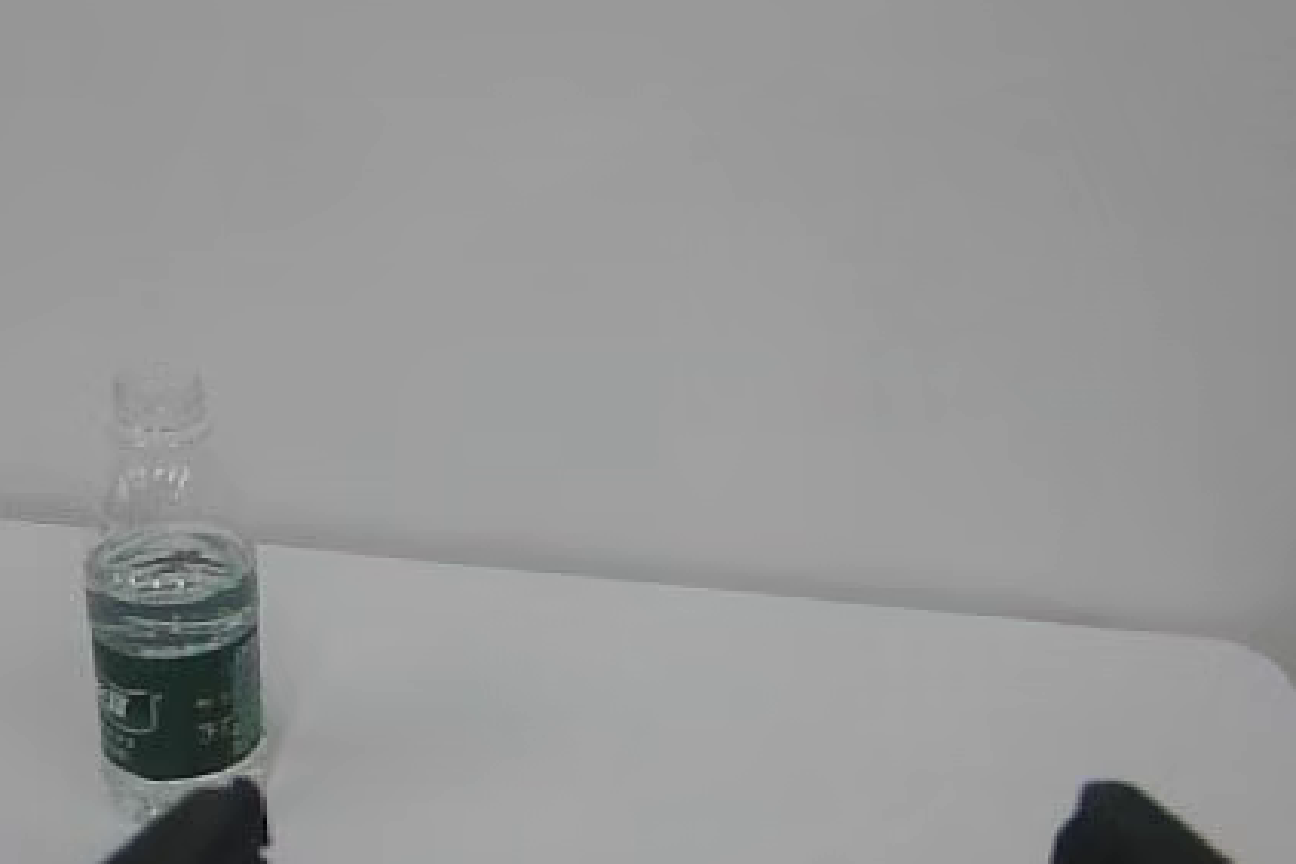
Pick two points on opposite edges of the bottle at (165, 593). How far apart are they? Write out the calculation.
Real size ≈ 5.7 cm
Endpoints: (86, 599), (254, 587)
Size in pixels = √((254 - 86)² + (599 - 587)²) = 168 px
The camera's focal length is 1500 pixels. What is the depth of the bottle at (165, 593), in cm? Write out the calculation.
Distance from the camera = focal length × real size / size in pixels = 1500 × 5.7 / 168 = 50.9 cm
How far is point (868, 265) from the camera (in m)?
0.700
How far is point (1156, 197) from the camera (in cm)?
67.7
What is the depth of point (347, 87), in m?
0.672
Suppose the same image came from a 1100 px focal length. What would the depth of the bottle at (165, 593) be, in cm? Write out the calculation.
Distance from the camera = focal length × real size / size in pixels = 1100 × 5.7 / 168 = 37.3 cm
